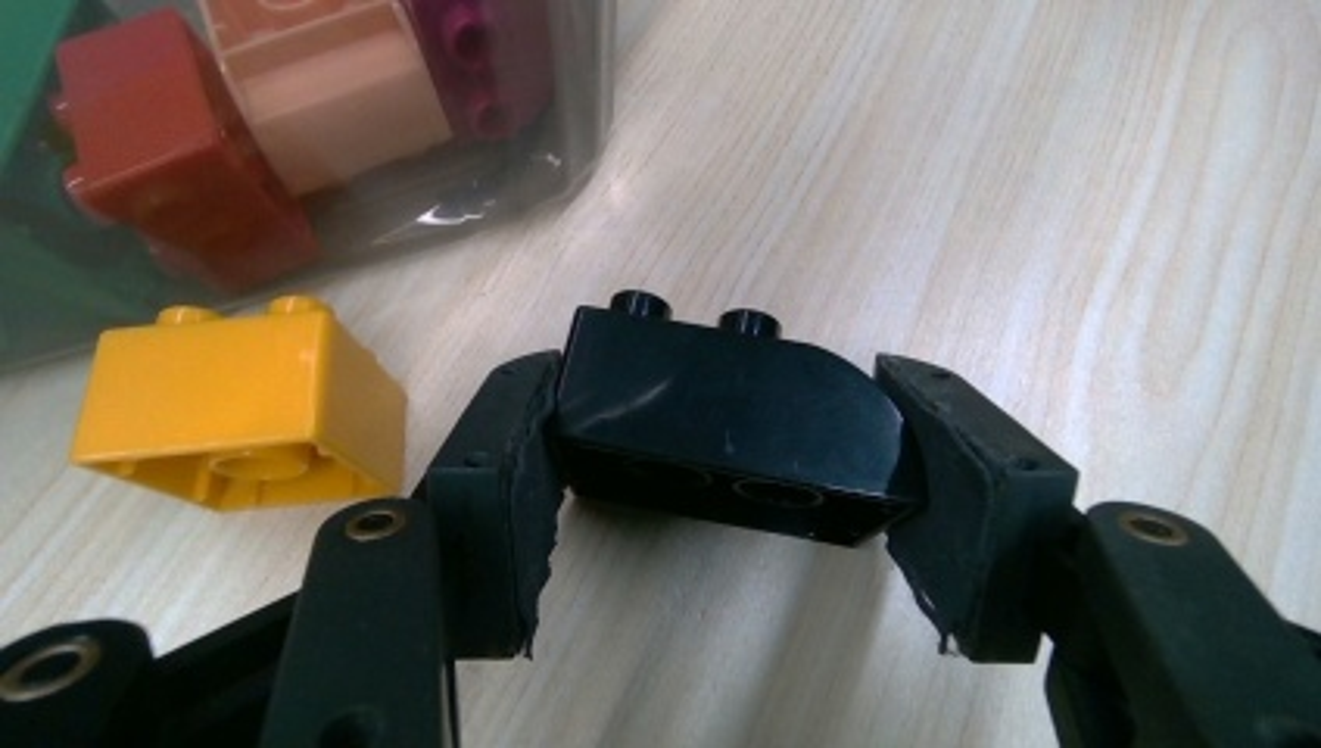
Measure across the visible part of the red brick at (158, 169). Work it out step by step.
Real size ≈ 2.5 cm
Edge pixels: (91, 212), (238, 119)
Size in pixels = √((238 − 91)² + (212 − 119)²) = 174 px
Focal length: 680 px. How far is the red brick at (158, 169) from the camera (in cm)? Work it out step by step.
Distance = focal length × real size / size in pixels = 680 × 2.5 / 174 = 9.8 cm
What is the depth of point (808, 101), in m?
0.15
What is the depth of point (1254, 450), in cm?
11.7
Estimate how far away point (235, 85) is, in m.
0.11
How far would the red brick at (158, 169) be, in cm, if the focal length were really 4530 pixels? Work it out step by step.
Distance = focal length × real size / size in pixels = 4530 × 2.5 / 174 = 65.1 cm
